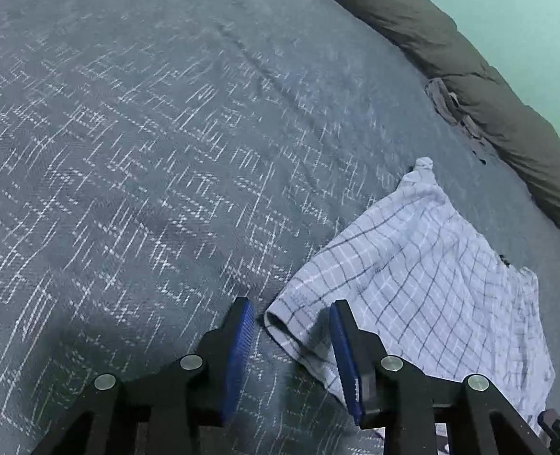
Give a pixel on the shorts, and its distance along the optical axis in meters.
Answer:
(424, 285), 0.177 meters

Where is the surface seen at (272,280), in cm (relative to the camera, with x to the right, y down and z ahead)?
(-0.3, 2.4, 13.1)

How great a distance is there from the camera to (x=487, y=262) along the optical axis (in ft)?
0.757

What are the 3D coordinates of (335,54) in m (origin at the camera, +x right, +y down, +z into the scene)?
(0.069, -0.222, 0.329)

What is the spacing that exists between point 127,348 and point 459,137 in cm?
63.6

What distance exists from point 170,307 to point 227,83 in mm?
146

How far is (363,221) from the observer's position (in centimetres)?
17.2

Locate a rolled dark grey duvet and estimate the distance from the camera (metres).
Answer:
[433,31], 0.565 metres

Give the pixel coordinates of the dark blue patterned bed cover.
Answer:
(98,141)

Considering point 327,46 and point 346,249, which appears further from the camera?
point 327,46

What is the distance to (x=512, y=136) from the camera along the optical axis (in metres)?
0.666

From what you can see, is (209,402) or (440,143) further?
(440,143)

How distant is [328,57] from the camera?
309mm

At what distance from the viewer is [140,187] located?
0.116m

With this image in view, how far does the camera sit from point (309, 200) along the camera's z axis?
0.165 meters

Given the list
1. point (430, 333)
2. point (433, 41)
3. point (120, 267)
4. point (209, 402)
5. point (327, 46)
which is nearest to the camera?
point (209, 402)

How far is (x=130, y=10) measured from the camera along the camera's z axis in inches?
6.63

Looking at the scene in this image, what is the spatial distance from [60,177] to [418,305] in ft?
0.674

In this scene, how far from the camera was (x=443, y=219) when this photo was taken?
221mm

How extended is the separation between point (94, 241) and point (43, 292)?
0.029 m

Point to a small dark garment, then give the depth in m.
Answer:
(448, 103), 0.538 m
